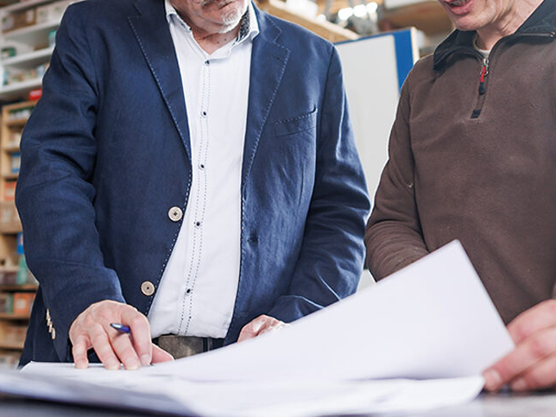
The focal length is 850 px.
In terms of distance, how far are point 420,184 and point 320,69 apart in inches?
18.7

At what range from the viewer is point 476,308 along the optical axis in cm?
64

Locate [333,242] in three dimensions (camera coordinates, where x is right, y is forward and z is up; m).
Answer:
(0.10, 1.56, -0.06)

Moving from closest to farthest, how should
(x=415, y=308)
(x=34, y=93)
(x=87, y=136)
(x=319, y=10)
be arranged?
(x=415, y=308)
(x=87, y=136)
(x=34, y=93)
(x=319, y=10)

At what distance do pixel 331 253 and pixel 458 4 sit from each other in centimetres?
52

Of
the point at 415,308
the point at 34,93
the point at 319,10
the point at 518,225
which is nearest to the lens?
the point at 415,308

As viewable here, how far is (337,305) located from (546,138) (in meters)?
0.57

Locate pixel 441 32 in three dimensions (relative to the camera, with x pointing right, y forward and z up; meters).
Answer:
(1.44, 7.29, 1.55)

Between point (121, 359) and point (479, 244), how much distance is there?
1.58 feet

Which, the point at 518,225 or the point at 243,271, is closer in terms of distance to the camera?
the point at 518,225

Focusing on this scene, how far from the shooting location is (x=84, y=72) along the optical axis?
1493 millimetres

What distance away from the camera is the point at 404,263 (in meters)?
1.15

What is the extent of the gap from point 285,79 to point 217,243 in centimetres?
34

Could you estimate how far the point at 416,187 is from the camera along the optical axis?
1.27 m

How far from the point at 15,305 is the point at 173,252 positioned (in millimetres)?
3142

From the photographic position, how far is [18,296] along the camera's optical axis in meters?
4.37

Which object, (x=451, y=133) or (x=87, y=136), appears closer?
(x=451, y=133)

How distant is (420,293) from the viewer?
0.65 meters

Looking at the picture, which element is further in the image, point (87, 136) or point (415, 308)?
point (87, 136)

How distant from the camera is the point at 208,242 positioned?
148 cm

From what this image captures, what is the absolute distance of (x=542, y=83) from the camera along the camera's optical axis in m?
1.14

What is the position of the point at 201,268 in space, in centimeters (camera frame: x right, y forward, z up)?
(-13, 147, -10)

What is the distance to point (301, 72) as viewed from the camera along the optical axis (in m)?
1.61
